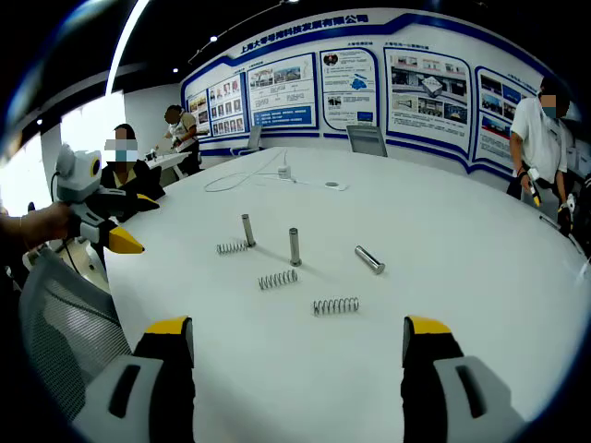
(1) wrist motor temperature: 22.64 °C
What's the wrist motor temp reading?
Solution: 22.64 °C
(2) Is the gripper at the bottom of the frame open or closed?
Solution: Open
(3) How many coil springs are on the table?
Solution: Three
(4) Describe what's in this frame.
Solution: A fisheye view over a white table with small metal pins and springs on it, gripper fingers with yellow tips in front, and people and wall display boards in the background.
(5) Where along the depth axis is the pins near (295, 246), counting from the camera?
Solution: approximately 26.4cm
